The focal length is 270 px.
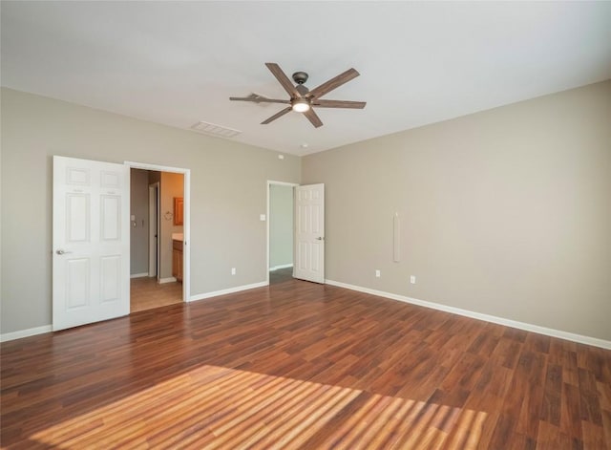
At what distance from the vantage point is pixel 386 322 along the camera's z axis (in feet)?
11.8

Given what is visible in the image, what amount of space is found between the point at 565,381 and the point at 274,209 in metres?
6.36

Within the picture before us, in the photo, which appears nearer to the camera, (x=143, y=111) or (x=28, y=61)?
(x=28, y=61)

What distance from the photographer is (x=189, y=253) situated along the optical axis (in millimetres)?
4484

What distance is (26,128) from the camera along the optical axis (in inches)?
124

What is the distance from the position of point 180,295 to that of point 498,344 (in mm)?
4689

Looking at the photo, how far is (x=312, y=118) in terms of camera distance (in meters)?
3.04

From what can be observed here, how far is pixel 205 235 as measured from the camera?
15.4ft

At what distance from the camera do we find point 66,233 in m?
3.35

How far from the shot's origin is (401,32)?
2.18 meters

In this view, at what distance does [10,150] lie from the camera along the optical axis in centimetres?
304

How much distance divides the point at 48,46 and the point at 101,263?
2.47 meters

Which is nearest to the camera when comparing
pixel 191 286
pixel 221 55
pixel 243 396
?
pixel 243 396

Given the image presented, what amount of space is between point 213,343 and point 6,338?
7.61 ft

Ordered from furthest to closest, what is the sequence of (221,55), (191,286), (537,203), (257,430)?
(191,286), (537,203), (221,55), (257,430)

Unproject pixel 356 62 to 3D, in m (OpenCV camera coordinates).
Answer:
(0.49, -1.54, 2.57)

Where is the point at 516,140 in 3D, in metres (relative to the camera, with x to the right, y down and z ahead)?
(2.67, -1.07, 3.43)

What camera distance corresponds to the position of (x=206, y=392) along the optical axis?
2.13 meters

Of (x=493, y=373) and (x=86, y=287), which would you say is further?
(x=86, y=287)

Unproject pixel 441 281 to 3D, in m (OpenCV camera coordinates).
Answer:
(2.05, 0.85, 4.08)

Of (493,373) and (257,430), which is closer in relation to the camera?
(257,430)

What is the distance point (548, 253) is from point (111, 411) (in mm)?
4567

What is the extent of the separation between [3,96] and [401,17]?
13.7 feet
